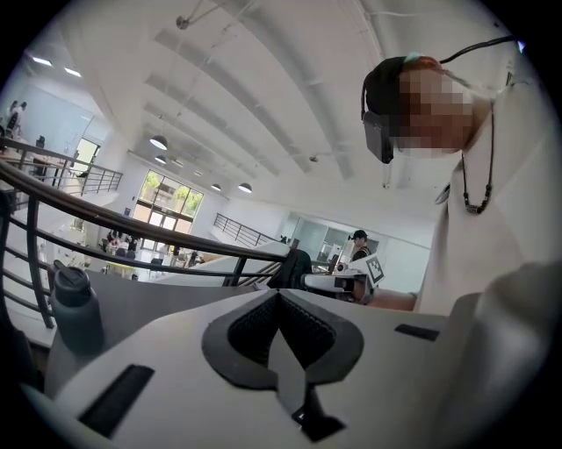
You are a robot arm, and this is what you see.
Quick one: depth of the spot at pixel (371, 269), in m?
The depth is 0.244 meters.
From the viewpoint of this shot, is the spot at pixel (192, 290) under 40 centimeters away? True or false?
false
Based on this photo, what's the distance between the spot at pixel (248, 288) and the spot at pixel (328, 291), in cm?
Straight line: 74.5 centimeters.
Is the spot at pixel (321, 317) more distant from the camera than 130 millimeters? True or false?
false
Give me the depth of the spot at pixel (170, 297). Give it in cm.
The camera is 41.6 centimeters from the spot at pixel (170, 297).
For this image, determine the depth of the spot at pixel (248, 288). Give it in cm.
Its depth is about 83.2 centimeters.
